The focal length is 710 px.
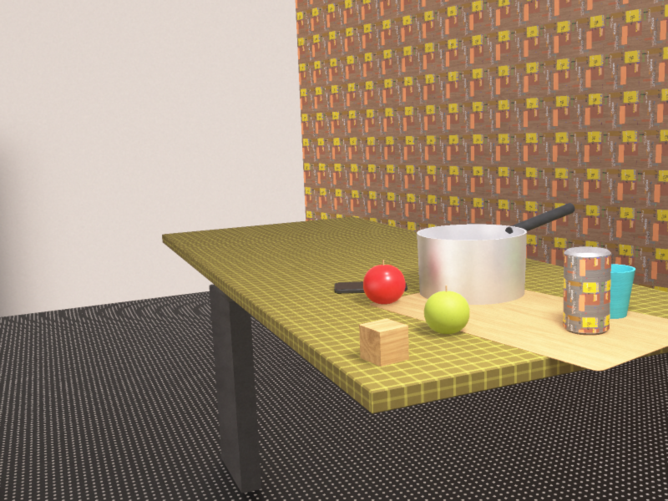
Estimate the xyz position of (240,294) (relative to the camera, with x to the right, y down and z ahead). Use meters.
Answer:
(-0.187, 0.087, 1.407)

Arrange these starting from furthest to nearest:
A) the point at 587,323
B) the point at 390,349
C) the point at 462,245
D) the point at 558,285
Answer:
the point at 558,285
the point at 462,245
the point at 587,323
the point at 390,349

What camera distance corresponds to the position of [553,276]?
1.437 meters

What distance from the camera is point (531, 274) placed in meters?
1.469

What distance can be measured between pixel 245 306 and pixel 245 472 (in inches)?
48.06

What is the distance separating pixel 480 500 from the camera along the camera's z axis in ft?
7.582

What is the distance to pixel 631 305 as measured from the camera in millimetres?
1197

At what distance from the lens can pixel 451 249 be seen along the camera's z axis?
1231 mm

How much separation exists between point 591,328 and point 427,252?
1.100 feet

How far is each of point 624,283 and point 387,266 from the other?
391 millimetres

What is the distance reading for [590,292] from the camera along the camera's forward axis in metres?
1.022

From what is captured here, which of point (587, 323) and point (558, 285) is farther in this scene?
point (558, 285)

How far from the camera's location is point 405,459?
8.580 ft

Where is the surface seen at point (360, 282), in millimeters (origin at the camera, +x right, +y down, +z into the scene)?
(53, 65, 1418)

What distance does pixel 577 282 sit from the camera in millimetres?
1028

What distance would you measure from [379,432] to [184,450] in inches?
30.64

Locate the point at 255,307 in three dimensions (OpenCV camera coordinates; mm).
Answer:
(-146, 106, 1311)

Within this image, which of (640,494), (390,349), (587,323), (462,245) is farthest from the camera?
(640,494)

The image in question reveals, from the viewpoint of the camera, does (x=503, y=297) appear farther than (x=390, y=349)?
Yes

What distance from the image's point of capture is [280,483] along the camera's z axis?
248.0 centimetres

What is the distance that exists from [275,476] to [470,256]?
1.595 metres

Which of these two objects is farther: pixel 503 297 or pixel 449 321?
pixel 503 297

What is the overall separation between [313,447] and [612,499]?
108.6 centimetres
